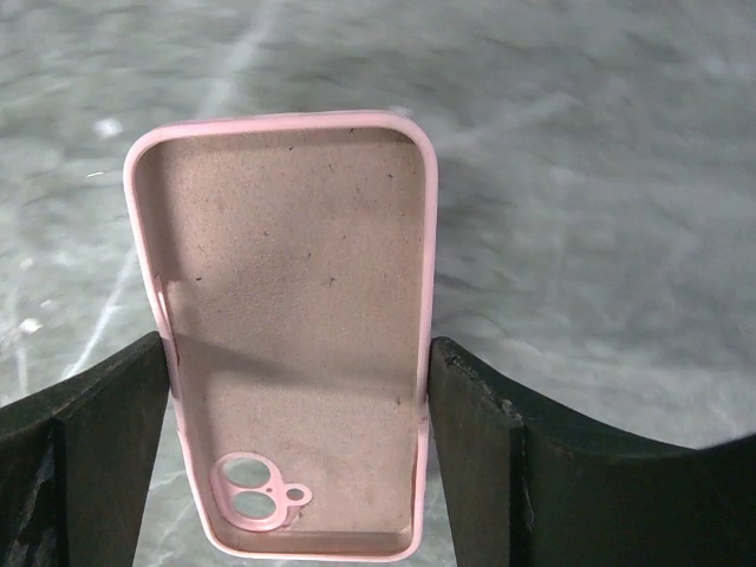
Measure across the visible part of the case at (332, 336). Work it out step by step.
True size ≈ 7.2 cm
Endpoints: (162, 336), (429, 336)
Size in pixels = 429 − 162 = 267 px
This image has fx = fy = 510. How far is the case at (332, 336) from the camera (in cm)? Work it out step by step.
Depth = focal length × true size / size in pixels = 510 × 7.2 / 267 = 13.8 cm
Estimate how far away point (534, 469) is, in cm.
7.4
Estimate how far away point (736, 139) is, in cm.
14.0
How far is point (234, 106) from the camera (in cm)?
16.3
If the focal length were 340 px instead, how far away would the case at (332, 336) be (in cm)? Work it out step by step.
Depth = focal length × true size / size in pixels = 340 × 7.2 / 267 = 9.2 cm
